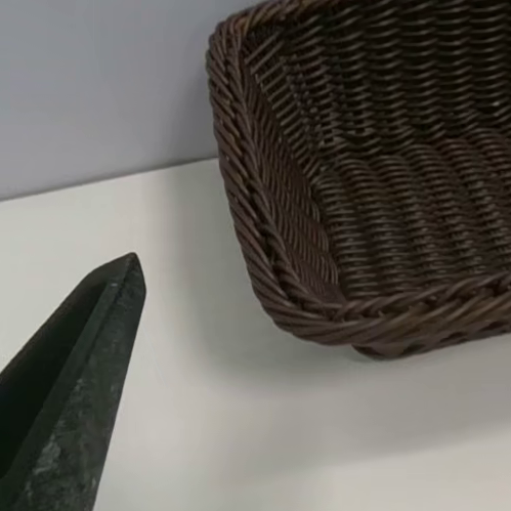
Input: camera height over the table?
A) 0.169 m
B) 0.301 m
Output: B
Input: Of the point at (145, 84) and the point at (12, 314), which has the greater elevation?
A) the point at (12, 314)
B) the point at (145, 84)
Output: B
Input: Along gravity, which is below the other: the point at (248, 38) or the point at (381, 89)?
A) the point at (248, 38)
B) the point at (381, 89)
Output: B
